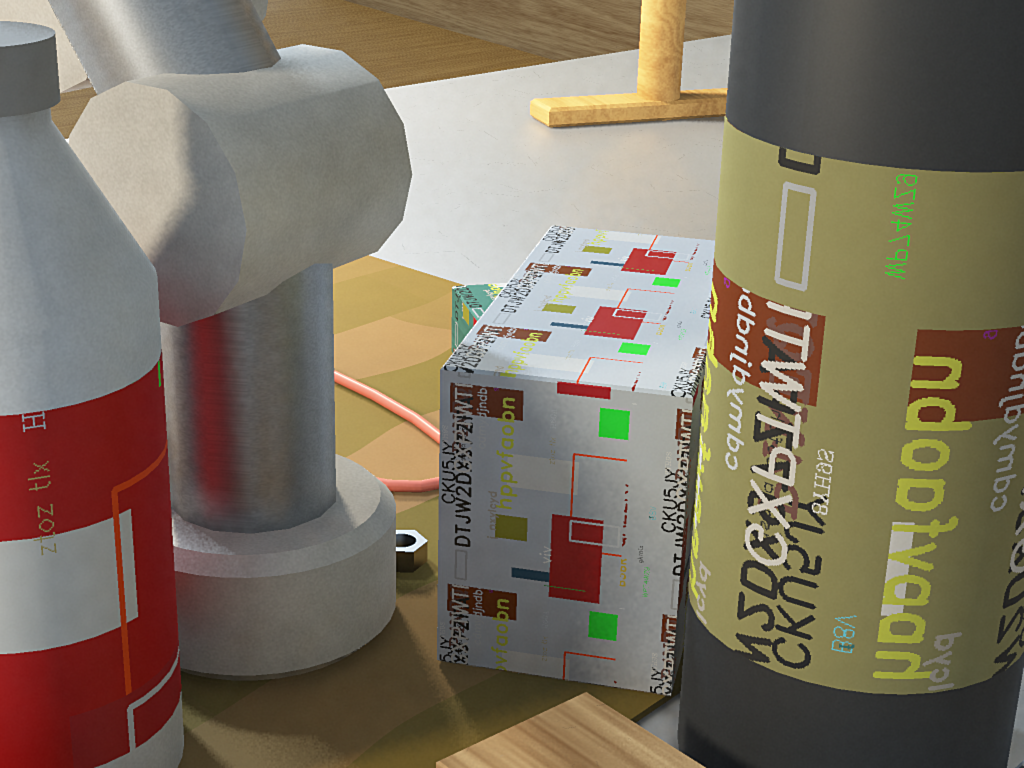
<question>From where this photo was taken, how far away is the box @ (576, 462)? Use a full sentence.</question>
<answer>The distance from the camera to the box @ (576, 462) is 38.1 cm.</answer>
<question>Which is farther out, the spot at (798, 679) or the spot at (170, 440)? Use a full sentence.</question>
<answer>Looking at the spot at (798, 679) and the spot at (170, 440), the one further back is the spot at (170, 440).</answer>
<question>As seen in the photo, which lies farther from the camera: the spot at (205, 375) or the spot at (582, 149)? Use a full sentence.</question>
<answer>Comparing how far the spot at (205, 375) and the spot at (582, 149) are from the camera, the farther is the spot at (582, 149).</answer>
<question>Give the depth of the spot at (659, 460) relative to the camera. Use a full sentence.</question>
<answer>Measured from the camera, the spot at (659, 460) is 37.6 cm away.</answer>
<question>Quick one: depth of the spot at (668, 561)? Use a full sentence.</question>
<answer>The depth of the spot at (668, 561) is 38.5 cm.</answer>
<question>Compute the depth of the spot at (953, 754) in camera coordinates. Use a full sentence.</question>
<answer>The camera depth at the spot at (953, 754) is 34.3 cm.</answer>
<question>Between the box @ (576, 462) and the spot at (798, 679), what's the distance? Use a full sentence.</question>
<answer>The Euclidean distance from the box @ (576, 462) to the spot at (798, 679) measures 7.6 cm.</answer>
